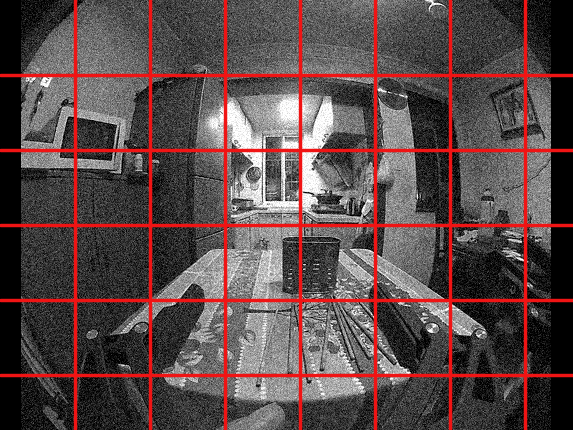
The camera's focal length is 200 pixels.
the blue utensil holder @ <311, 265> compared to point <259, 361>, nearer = Point <259, 361>.
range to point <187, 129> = 0.97 m.
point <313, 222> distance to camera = 2.18 m.
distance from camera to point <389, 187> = 1.61 m.
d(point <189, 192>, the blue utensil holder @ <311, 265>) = 0.82 m.
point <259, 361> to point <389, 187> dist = 1.75 m.
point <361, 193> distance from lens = 2.12 m.
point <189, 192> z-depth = 1.00 m.
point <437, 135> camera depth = 1.64 m.
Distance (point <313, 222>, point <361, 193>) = 0.63 m.
